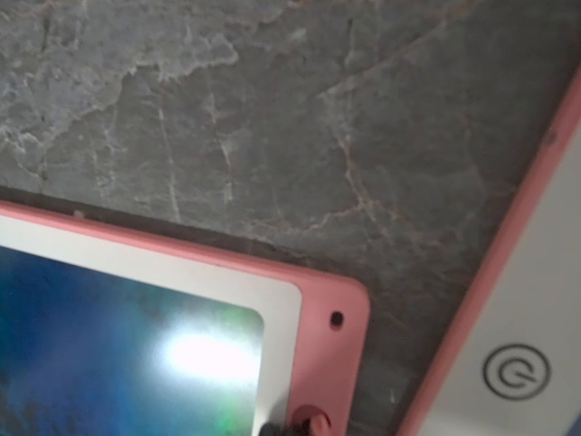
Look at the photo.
**Question:** How far into the scene is point 206,369, counting from the camera?
1) 62 millimeters
2) 94 millimeters
**Answer:** 2

**Question:** Not the pixel distance, the real one: how far is point 186,192 from point 206,369?
1) 44 millimeters
2) 22 millimeters
**Answer:** 1

**Question:** What's the camera's distance to point 378,253?
1) 79 millimeters
2) 122 millimeters
3) 51 millimeters
4) 189 millimeters
**Answer:** 1

